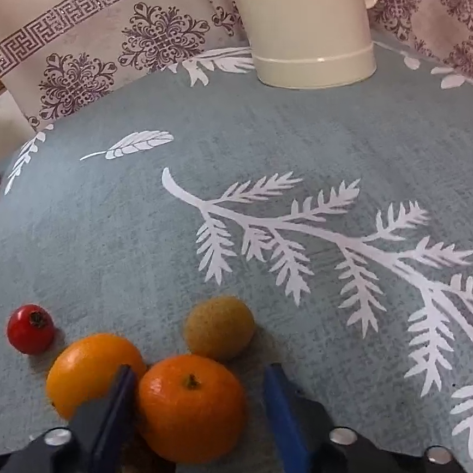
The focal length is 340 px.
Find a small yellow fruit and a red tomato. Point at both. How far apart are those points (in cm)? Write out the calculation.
Small yellow fruit: pixel (220, 327), depth ≈ 12.5 cm
Red tomato: pixel (29, 327), depth ≈ 17.0 cm
Difference across the image ≈ 10.4 cm
Depth difference = 17.0 − 12.5 = 4.5 cm
Total distance = √(difference across the image² + depth difference²) = √(10.4² + 4.5²) = 11.3 cm
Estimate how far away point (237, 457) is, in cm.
11.4
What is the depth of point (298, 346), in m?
0.131
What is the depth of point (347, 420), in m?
0.107
